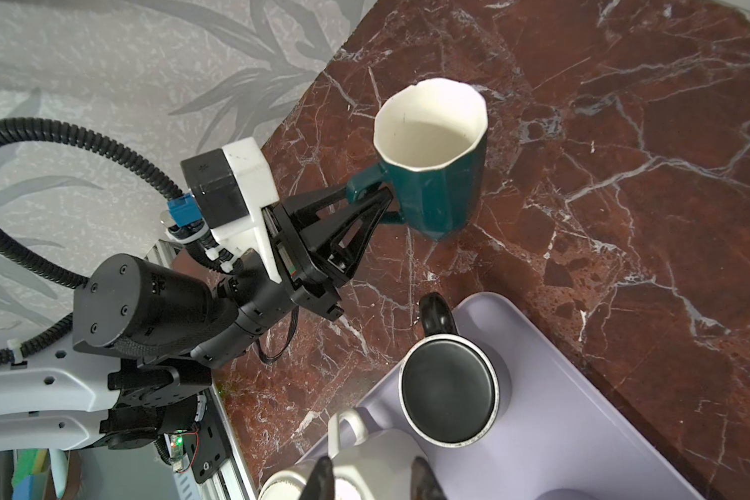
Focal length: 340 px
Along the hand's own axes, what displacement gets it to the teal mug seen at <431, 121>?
Right: 1.9 inches; up: 2.8 inches; forward: 9.1 inches
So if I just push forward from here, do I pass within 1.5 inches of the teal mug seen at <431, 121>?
No
